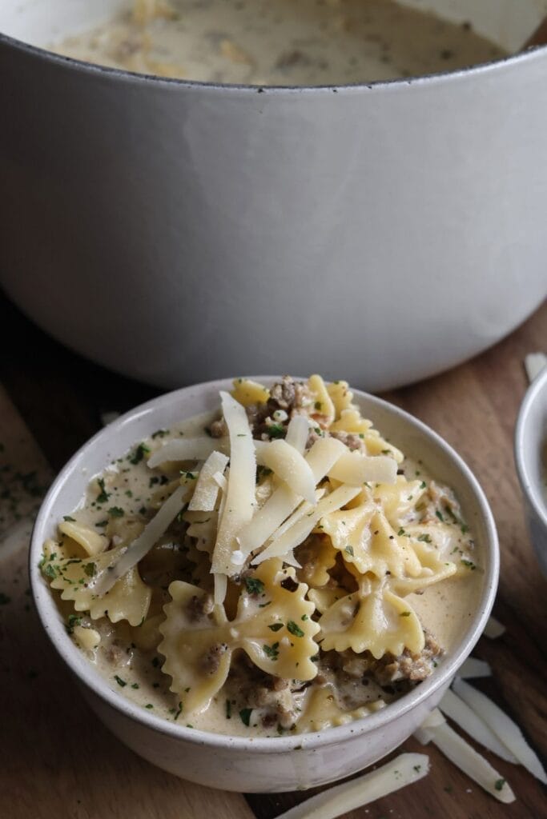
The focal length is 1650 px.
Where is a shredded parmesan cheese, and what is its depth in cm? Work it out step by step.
Position in the image: (236, 484)
Endpoints: (228, 573), (241, 405)
Span in the image = √((241 - 228)² + (573 - 405)²) = 169 px
Real span ≈ 4.7 cm
Depth = focal length · real span / span in the image = 1650 · 4.7 / 169 = 45.9 cm
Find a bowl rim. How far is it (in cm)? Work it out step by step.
Position in the image: (255, 742)
Endpoints: (32, 594), (491, 608)
Span in the image = √((491 - 32)² + (608 - 594)²) = 459 px
Real span ≈ 12.7 cm
Depth = focal length · real span / span in the image = 1650 · 12.7 / 459 = 45.7 cm
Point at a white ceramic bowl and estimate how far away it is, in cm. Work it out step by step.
Position in the image: (240, 750)
Endpoints: (34, 589), (467, 652)
Span in the image = √((467 - 34)² + (652 - 589)²) = 438 px
Real span ≈ 12.2 cm
Depth = focal length · real span / span in the image = 1650 · 12.2 / 438 = 46.0 cm
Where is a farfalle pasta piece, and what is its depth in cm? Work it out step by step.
Position in the image: (250, 633)
Endpoints: (165, 657), (312, 611)
Span in the image = √((312 - 165)² + (657 - 611)²) = 154 px
Real span ≈ 4.3 cm
Depth = focal length · real span / span in the image = 1650 · 4.3 / 154 = 46.1 cm
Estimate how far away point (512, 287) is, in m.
0.580
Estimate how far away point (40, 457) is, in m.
0.589
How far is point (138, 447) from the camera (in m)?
0.522
